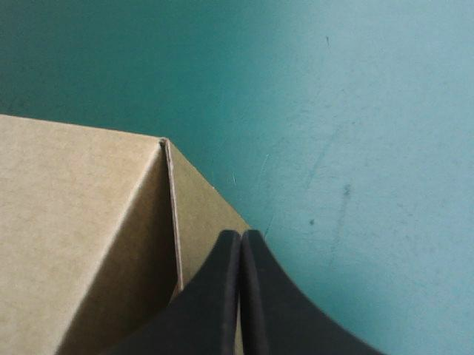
Input: The box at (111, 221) sits on which side of the fingers, left or right? Format: JSON
Output: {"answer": "left"}
Input: From the wrist camera's point of view, how high or low is the box relative to the gripper's aim in millimeters? Format: JSON Use signs: + is down.
Output: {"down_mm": -18}
Input: depth from camera for the box
[millimeters] Format: JSON
Output: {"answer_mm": 108}
